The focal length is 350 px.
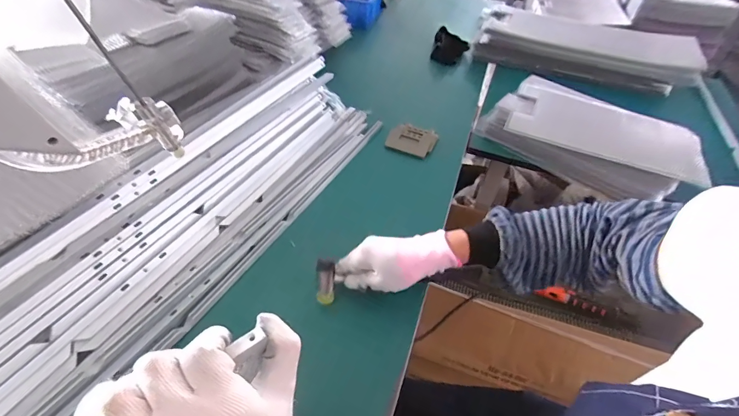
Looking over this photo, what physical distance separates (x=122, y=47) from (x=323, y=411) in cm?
67.6

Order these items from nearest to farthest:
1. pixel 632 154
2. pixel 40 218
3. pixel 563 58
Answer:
pixel 40 218 → pixel 632 154 → pixel 563 58

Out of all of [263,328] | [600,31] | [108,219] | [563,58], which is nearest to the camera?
[263,328]

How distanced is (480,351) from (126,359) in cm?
60.8

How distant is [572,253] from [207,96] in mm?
736

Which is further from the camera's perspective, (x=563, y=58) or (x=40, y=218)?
(x=563, y=58)

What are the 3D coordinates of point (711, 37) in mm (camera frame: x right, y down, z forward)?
(1388, -692, 1426)

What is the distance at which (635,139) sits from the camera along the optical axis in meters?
0.790

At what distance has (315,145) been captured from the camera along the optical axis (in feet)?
2.331

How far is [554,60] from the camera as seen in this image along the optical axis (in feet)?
3.120

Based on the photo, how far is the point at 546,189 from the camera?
1151 millimetres

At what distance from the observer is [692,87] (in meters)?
0.889

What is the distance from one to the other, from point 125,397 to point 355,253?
0.280 m

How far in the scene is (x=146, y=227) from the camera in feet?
1.418

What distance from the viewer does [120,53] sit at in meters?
0.611

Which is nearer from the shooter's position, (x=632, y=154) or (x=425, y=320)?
(x=425, y=320)

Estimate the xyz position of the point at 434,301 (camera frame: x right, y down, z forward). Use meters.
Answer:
(0.134, 0.193, 0.724)

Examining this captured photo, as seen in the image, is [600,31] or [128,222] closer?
[128,222]

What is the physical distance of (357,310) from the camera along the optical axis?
0.474m

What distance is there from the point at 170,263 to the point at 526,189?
3.515ft

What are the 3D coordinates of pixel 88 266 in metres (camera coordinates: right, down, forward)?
(-0.309, 0.064, 0.387)

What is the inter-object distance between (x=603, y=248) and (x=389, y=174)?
0.452 meters

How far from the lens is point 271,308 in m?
0.475
